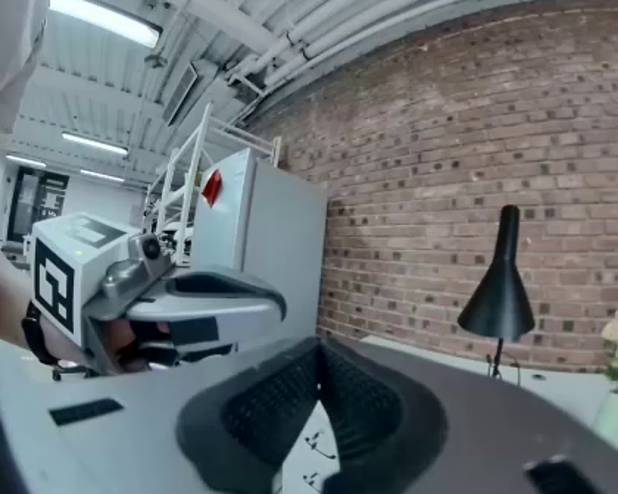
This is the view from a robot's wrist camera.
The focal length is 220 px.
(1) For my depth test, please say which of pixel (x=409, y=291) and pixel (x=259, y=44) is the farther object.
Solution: pixel (x=259, y=44)
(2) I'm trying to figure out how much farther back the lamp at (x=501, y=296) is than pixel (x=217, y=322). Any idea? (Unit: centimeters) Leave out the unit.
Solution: 17.2
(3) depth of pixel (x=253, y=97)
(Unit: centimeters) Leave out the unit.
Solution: 187.2
